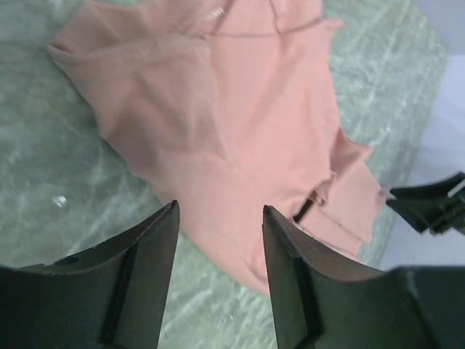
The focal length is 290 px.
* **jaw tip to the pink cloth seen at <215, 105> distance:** 3.6 in.
